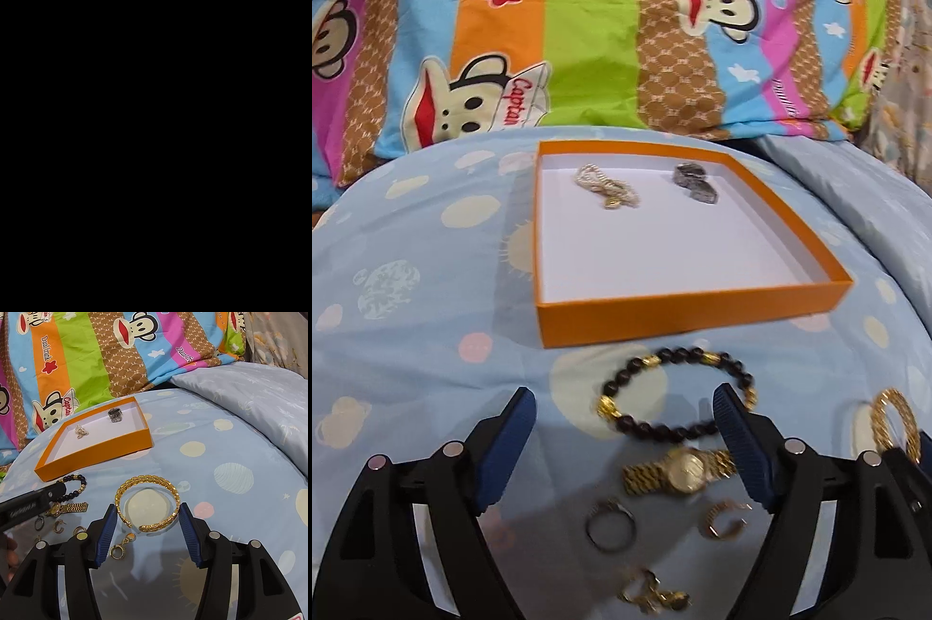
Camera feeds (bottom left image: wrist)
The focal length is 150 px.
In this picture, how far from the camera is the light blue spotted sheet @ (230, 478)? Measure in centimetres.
Approx. 14.9 centimetres.
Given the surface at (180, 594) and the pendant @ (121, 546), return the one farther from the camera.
The pendant @ (121, 546).
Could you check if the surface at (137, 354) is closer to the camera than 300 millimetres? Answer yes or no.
No.
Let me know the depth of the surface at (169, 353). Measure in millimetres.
Approx. 457 millimetres.
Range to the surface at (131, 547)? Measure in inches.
Approx. 4.6 inches.
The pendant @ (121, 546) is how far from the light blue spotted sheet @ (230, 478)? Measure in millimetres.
Approx. 134 millimetres.
